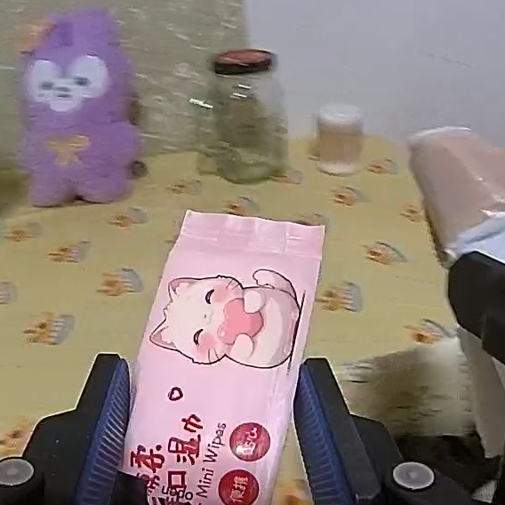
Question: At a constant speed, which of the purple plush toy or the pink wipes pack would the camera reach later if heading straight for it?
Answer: the purple plush toy

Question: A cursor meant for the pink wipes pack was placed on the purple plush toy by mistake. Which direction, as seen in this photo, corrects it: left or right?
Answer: right

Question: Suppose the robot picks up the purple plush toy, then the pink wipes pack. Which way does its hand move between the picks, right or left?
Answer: right

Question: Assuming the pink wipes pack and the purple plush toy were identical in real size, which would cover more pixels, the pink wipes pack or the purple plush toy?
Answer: the pink wipes pack

